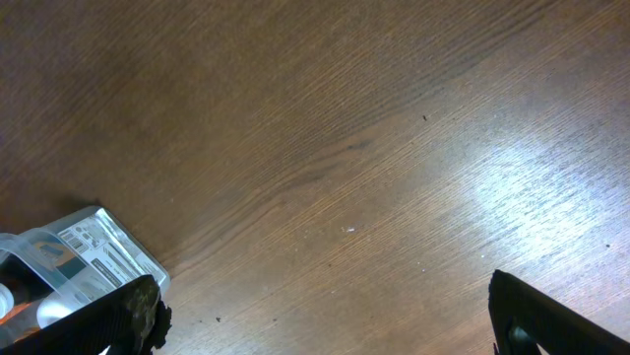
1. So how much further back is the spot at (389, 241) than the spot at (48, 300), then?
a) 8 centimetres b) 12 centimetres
a) 8 centimetres
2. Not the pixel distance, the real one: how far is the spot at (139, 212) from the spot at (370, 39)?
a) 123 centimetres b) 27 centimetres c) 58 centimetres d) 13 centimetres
b) 27 centimetres
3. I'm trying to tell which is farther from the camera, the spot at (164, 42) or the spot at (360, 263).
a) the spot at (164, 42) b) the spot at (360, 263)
b) the spot at (360, 263)
